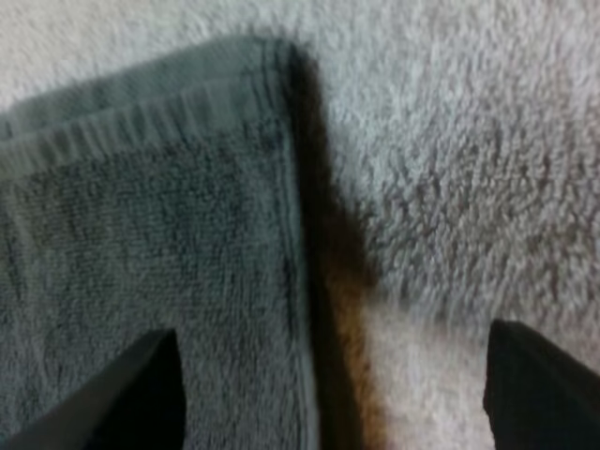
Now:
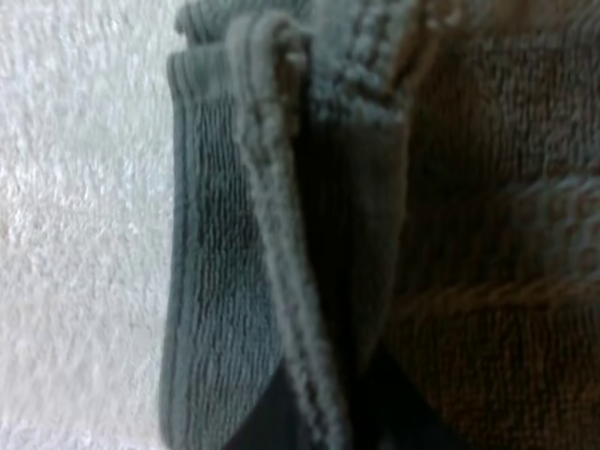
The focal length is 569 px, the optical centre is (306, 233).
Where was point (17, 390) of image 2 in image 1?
out of view
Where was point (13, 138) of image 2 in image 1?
out of view
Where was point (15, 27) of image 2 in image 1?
out of view
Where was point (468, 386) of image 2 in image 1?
out of view
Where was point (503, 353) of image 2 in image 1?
out of view
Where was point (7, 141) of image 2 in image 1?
out of view
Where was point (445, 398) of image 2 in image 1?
out of view
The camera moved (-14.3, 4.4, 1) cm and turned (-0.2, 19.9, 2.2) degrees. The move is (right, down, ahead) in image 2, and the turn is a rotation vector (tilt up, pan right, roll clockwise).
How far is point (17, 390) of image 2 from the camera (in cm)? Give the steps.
Match in image 1: out of view, so can't triangulate
Depth by eye ≈ 21.5 cm
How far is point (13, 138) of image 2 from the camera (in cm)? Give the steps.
Match in image 1: out of view, so can't triangulate
Depth by eye ≈ 19.5 cm
